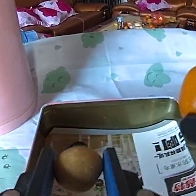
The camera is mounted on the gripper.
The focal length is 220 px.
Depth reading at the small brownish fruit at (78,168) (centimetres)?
10.5 centimeters

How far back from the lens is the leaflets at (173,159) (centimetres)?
20.0 centimeters

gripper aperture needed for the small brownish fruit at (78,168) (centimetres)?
2.4 centimeters

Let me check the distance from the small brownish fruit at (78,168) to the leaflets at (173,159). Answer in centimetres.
13.8 centimeters

